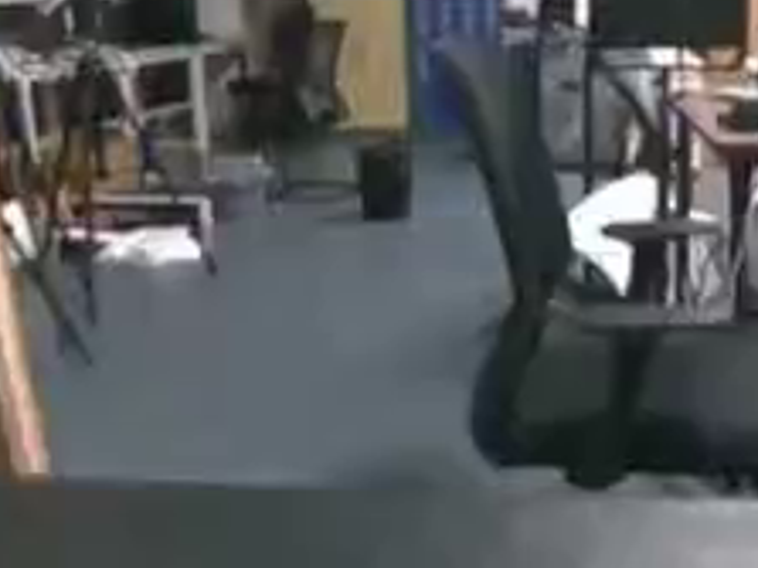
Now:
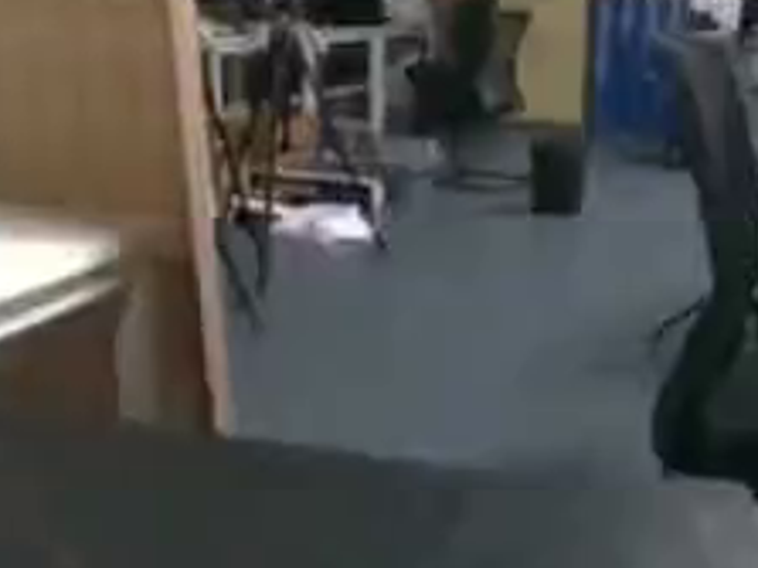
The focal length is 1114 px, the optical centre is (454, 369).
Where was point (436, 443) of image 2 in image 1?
[275, 459]
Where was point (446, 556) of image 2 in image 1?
out of view
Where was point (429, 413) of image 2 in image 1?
[267, 429]
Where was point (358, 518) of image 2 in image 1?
[101, 544]
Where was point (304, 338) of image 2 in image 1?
[135, 366]
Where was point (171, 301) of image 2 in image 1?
out of view
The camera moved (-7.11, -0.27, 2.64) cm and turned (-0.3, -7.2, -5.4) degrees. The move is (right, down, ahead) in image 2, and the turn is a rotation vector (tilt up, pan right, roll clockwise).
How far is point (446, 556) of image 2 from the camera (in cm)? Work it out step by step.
In image 1: out of view, so can't triangulate
Estimated depth ≈ 55.3 cm
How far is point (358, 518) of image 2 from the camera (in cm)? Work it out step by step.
In image 1: (101, 544)
Lens distortion: small
Without the rotation = (101, 544) rotated by (0.3, 7.2, 5.4) degrees = (236, 506)
Shift in x = 236 − 358 = -122 px
Pixels from centre = 236 − 454 = -218 px
Depth = (focal length × move right − pixels from centre × move ahead) ÷ shift = (1114 × (-7.11) − (-218) × 2.64) ÷ (-122) = (-7920.54 − (-575.52)) ÷ (-122) = -7345.02 ÷ (-122) = 60.2 cm
